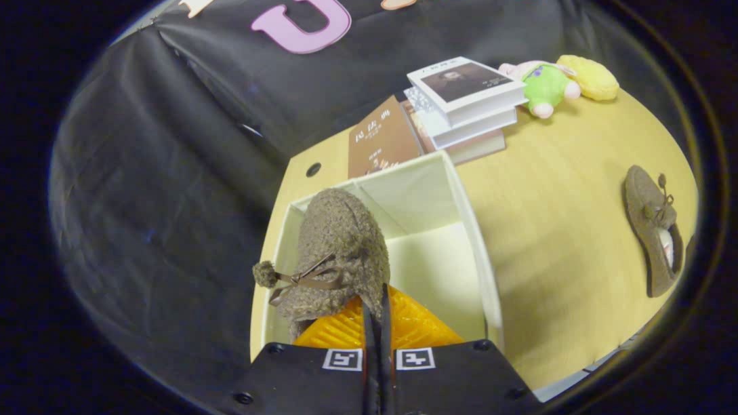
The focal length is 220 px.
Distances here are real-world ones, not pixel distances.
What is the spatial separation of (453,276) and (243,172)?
77.3 centimetres

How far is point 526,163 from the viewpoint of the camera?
0.300 m

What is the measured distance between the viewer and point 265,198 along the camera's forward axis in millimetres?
797

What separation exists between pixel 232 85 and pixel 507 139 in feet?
2.936

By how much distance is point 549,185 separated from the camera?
26.1cm

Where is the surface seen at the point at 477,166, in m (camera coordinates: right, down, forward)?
(0.188, -0.082, 0.349)

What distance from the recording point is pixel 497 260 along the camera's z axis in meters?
0.257

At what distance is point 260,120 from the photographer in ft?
2.440

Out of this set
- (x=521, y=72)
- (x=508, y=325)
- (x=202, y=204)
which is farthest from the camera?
(x=202, y=204)

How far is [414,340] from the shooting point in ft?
0.272

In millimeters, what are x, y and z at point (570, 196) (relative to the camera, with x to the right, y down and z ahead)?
(301, -16, 232)

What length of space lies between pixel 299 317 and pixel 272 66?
32.96 inches

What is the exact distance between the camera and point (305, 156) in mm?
729

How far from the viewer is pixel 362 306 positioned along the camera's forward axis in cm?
11.2

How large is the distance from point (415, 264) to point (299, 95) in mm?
742

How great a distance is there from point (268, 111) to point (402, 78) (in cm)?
51.4

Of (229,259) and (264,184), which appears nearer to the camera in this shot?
(229,259)

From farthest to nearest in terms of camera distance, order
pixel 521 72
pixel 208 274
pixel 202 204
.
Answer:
pixel 202 204 > pixel 208 274 > pixel 521 72

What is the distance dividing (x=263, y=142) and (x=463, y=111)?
76.7cm

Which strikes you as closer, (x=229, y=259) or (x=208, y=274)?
(x=208, y=274)

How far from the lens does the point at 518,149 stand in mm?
320

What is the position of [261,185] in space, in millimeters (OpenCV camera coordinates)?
(-413, -94, 778)

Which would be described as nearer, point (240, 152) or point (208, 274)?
point (208, 274)
